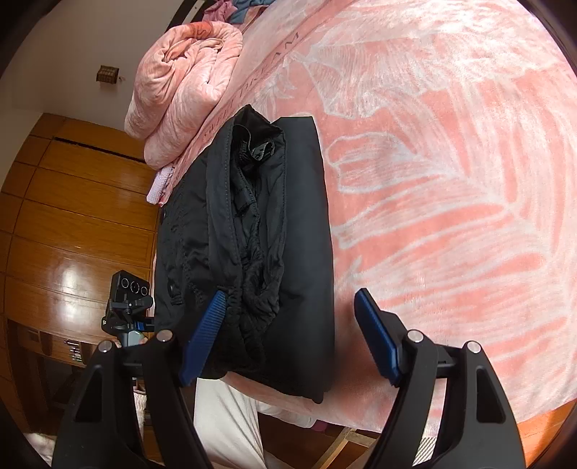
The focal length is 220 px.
[request] dist point column 406, row 281 to point column 355, row 376 (centimetres)? Digits only.
[reply] 6.8
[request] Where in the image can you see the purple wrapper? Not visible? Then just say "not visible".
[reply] not visible
[request] Find the folded pink quilt and give the pixel. Not visible? Then just say "not visible".
[reply] column 180, row 72
[request] Where in the image do you see the black pants, and how far from the camera (in centimetres)? Not visible? Then just say "not visible".
[reply] column 260, row 231, 14.4 centimeters
